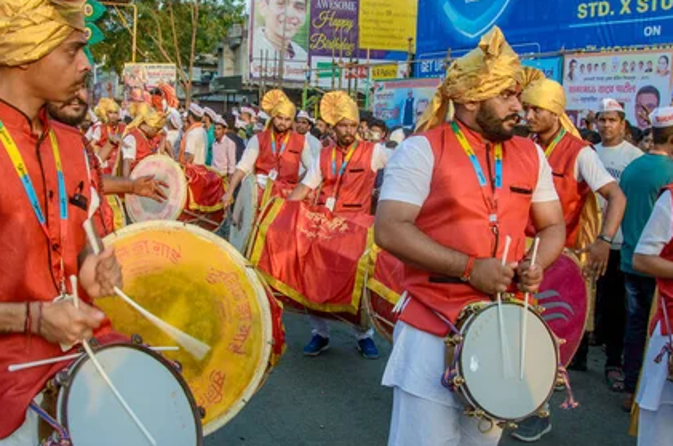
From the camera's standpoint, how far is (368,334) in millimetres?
7440

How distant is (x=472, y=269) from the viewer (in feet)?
10.2

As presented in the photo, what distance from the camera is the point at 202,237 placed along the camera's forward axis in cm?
394

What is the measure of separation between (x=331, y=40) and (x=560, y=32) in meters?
19.2

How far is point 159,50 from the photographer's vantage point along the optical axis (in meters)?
36.9

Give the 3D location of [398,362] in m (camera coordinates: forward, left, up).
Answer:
(3.35, -0.25, -0.56)

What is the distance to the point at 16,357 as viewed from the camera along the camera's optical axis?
2322 millimetres

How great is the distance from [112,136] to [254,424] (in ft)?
24.0

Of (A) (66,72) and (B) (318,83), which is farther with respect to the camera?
(B) (318,83)

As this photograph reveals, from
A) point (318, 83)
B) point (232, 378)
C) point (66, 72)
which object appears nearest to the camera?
point (66, 72)

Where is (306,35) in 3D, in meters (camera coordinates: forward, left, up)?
(35.32, 1.32, 8.15)

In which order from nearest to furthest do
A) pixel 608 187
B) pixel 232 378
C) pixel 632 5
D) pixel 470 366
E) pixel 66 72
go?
pixel 66 72 → pixel 470 366 → pixel 232 378 → pixel 608 187 → pixel 632 5

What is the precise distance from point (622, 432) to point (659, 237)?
233 centimetres

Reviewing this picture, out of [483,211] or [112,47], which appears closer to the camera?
[483,211]

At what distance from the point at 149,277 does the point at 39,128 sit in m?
1.43

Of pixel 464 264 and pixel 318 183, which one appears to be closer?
pixel 464 264

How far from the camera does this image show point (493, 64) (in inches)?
130

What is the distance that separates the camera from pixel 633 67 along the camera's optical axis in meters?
10.2

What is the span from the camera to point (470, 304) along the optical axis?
3193mm

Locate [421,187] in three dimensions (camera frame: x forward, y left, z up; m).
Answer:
(3.27, -0.34, 0.14)

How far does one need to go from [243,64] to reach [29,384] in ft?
153

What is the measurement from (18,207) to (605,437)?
4692 mm

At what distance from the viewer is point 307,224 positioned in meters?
7.00
